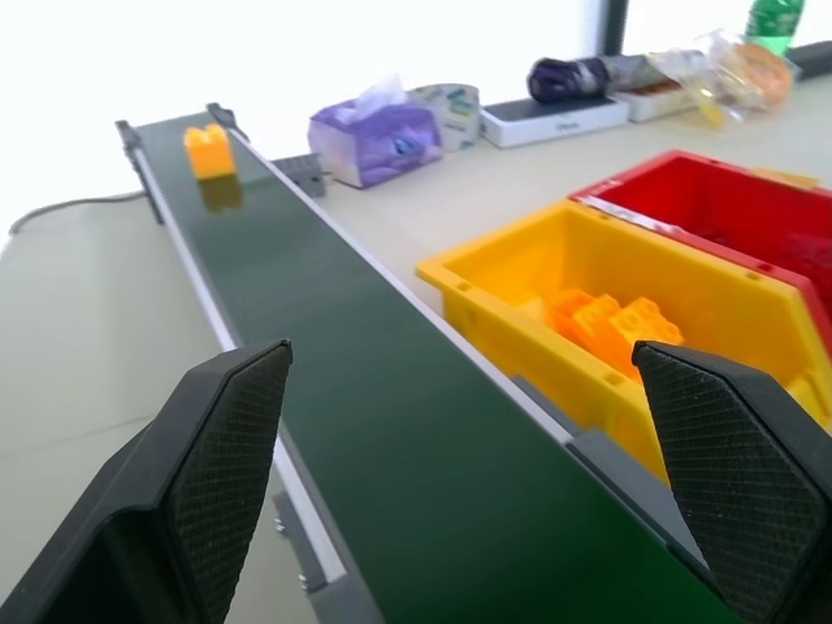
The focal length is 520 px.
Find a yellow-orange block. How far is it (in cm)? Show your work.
Position in the image: (206, 146)
Edge pixels: (187, 157), (228, 146)
Size in the image = √((228 - 187)² + (157 - 146)²) = 42 px
Actual size ≈ 3.5 cm
Distance from the camera = focal length · actual size / size in the image = 520 · 3.5 / 42 = 43.3 cm
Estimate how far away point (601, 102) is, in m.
0.64
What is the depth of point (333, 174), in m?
0.56
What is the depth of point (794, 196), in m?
0.32
